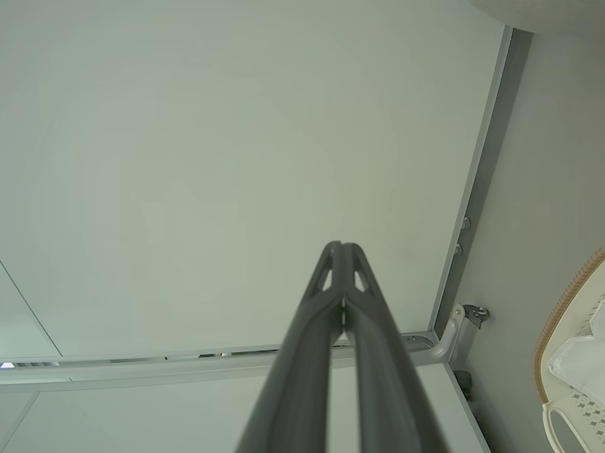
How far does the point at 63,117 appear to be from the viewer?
63.4cm

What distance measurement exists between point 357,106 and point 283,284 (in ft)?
1.639

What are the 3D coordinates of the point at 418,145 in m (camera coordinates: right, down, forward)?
(0.260, -0.182, 0.673)

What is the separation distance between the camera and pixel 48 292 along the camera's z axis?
33.83 inches

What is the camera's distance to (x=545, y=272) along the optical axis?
0.570m

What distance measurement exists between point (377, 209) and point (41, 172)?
74.2cm

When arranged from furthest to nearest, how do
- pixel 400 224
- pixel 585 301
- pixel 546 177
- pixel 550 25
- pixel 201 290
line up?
1. pixel 201 290
2. pixel 400 224
3. pixel 546 177
4. pixel 585 301
5. pixel 550 25

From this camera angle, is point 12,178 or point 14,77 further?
point 12,178

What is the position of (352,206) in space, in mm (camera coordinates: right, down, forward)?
(124, -48, 751)

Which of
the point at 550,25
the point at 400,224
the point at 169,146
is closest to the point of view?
the point at 550,25

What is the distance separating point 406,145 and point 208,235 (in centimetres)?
51.3

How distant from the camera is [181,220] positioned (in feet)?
2.481

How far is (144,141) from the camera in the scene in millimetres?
664

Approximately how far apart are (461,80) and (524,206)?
0.985 feet

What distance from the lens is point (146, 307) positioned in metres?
0.898

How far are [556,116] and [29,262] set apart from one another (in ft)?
3.981

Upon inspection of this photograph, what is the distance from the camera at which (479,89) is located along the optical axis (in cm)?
61.0

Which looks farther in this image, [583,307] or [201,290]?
[201,290]

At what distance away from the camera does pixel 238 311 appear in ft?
2.987

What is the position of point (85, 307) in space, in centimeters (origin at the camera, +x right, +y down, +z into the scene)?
(-59.0, 22.1, 89.1)

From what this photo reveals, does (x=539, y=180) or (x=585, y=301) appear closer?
(x=585, y=301)

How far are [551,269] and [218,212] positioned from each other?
715 mm

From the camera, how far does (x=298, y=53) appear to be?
58.8 cm
